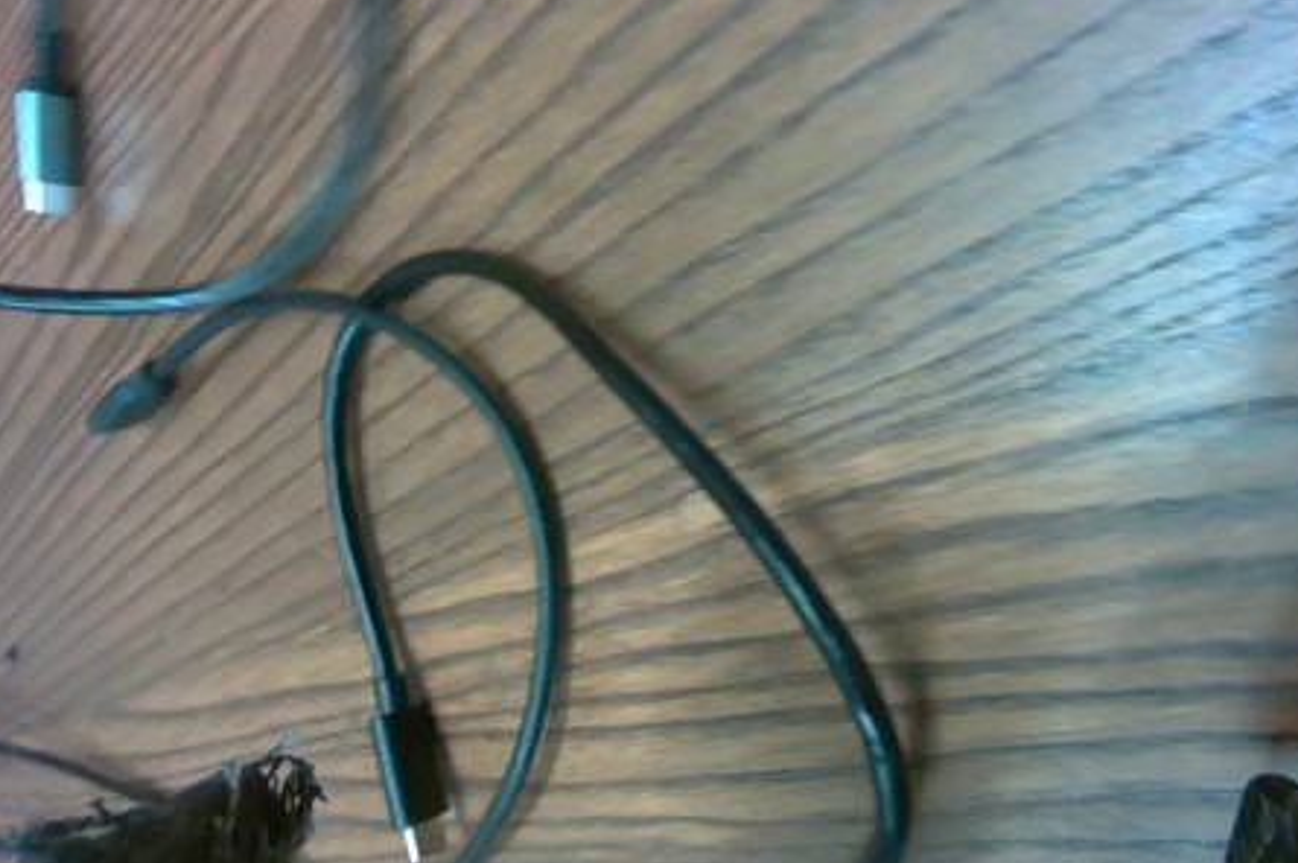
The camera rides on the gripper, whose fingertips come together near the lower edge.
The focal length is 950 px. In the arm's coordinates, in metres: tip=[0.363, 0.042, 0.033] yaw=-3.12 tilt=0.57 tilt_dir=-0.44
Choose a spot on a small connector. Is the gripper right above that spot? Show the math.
Small connector: pixel (409, 750)
Spot straight below the gripper: (932, 674)
Gap right in the image ≈ -0.108 m
Gap up in the image ≈ -0.039 m
Image right, in the arm's axes = (cos(yaw), sin(yaw)) = (cos(-3.12), sin(-3.12)) = (-1.000, -0.022)
Image up, in the arm's axes = (-sin(yaw), cos(yaw)) = (0.022, -1.000)
Move = gap right × image right + gap up × image up = -0.108 × (-1.000, -0.022) + (-0.039) × (0.022, -1.000) = (0.107, 0.041) m
Goal = tip + move = (0.363, 0.042) + (0.107, 0.041) = (0.470, 0.083) m
Distance to move = √(0.107² + 0.041²) = 0.115 m
Lined up (within 0.02 m)? 0.115 ≥ 0.02, so no
